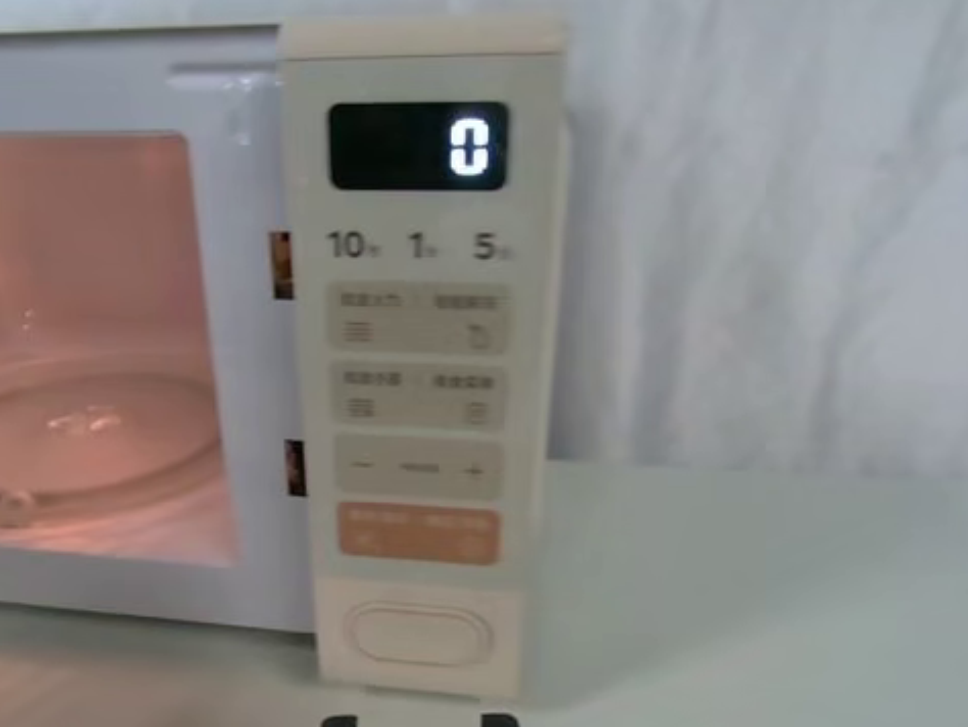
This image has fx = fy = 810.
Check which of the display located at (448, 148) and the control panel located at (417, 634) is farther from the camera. The control panel.
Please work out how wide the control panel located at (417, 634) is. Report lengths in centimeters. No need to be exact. 8 centimeters.
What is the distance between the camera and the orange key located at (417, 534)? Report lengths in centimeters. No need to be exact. 29 centimeters.
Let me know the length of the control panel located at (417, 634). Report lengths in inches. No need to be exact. 9 inches.
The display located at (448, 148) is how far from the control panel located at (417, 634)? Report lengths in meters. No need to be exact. 0.17 meters.
